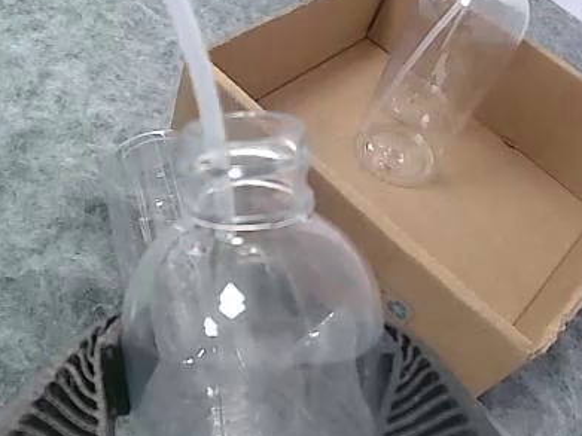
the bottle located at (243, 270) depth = 11.5 centimetres
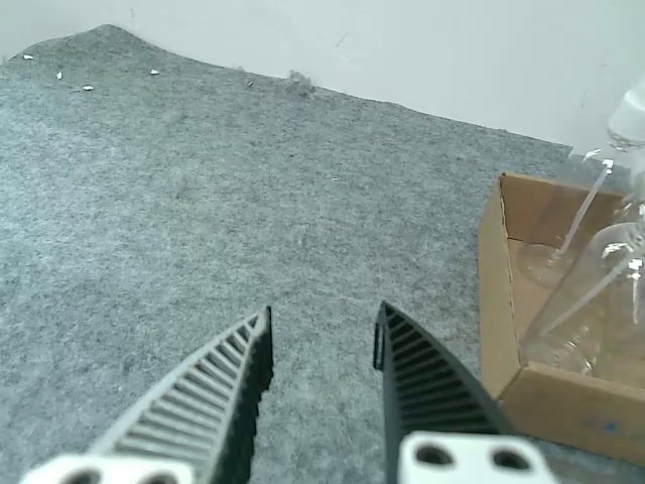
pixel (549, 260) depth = 35.1 centimetres
